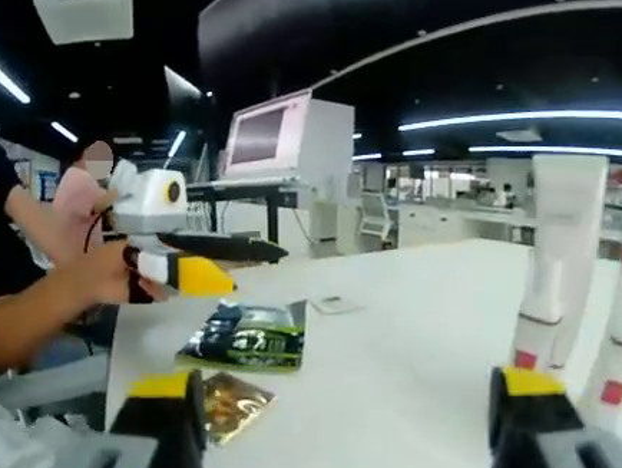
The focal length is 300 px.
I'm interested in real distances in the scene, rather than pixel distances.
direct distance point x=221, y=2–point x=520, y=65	138.1 inches
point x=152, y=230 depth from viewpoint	10.6 inches
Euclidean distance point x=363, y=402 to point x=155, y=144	243.0 inches
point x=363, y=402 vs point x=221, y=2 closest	Point x=363, y=402
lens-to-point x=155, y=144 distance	204.0 inches
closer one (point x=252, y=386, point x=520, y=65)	Point x=252, y=386
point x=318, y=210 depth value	197.3 inches
